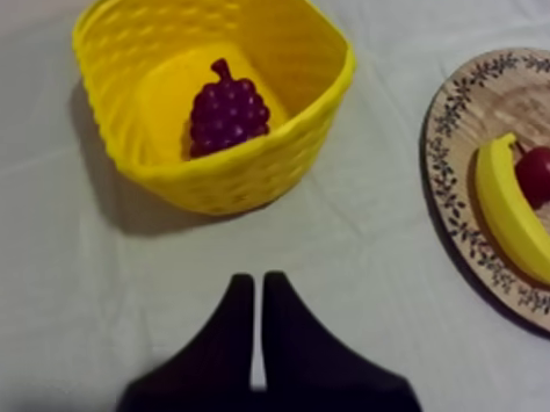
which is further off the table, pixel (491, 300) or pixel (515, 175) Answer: pixel (515, 175)
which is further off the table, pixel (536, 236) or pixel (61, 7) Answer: pixel (536, 236)
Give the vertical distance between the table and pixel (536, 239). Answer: 4.7 centimetres
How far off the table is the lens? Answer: 35.1 centimetres
